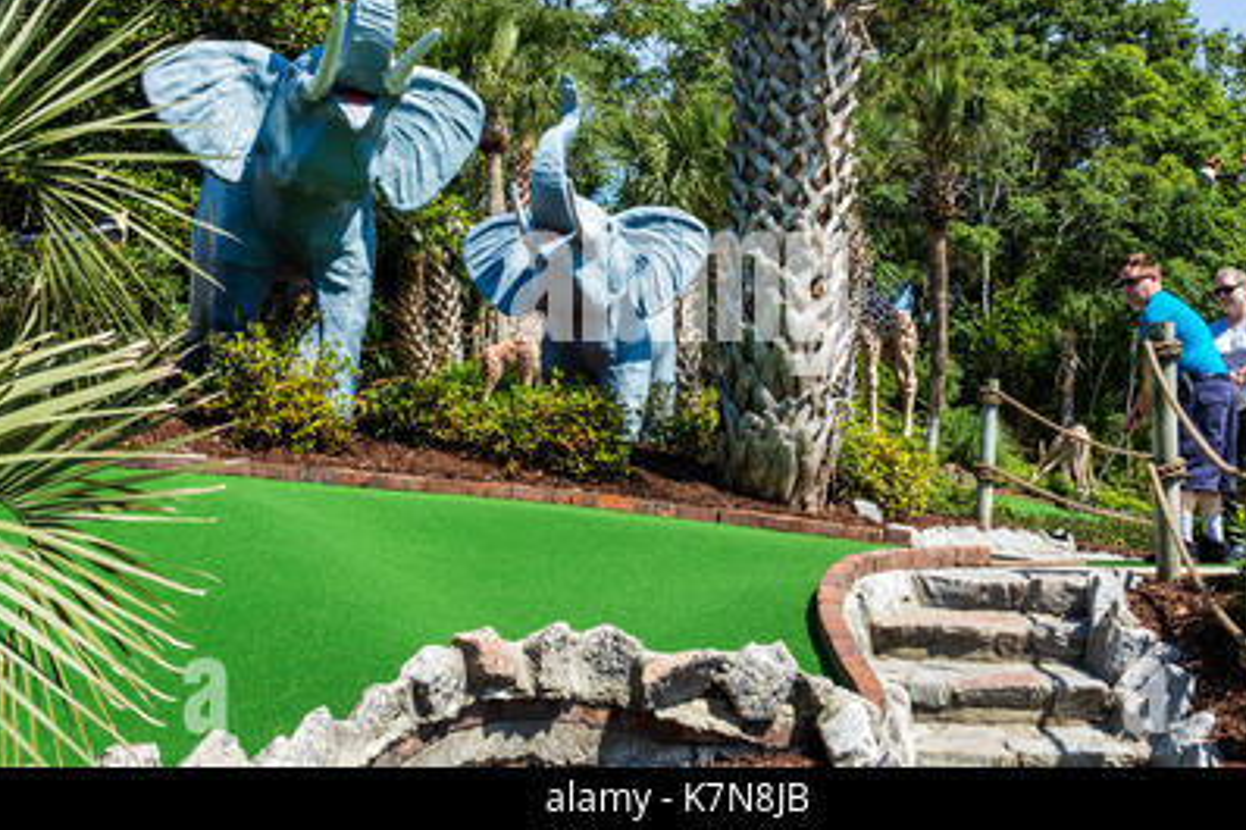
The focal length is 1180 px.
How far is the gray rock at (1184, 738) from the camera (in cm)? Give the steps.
Endpoints: (1151, 742), (1214, 743)
Physical span ~ 24.2 cm
Span in the image = sqrt((1214 - 1151)**2 + (743 - 742)**2) = 63 px
Distance = focal length * physical span / span in the image = 1180 * 24.2 / 63 = 453.3 cm
